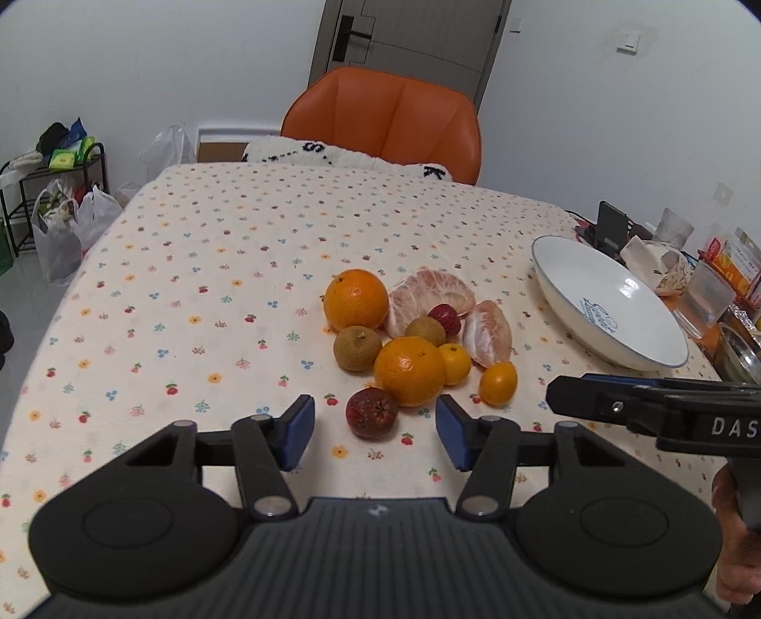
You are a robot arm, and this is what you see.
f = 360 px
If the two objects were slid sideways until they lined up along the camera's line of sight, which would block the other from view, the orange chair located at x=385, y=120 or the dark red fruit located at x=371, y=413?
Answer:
the dark red fruit
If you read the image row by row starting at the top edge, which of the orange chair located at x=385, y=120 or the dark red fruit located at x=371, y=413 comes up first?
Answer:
the orange chair
